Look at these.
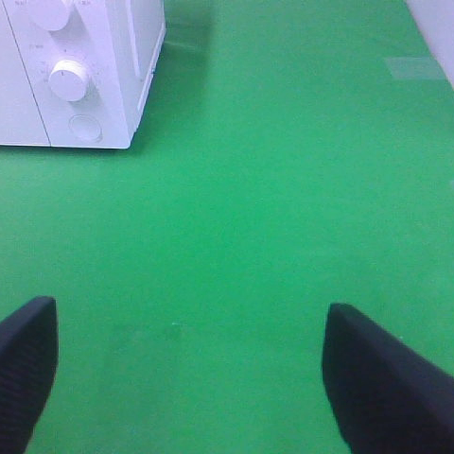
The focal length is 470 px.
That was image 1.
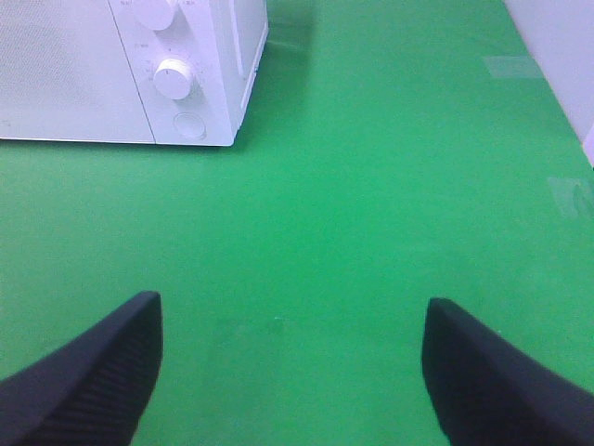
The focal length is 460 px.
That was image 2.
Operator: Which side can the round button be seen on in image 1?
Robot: left
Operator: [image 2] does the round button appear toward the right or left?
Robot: left
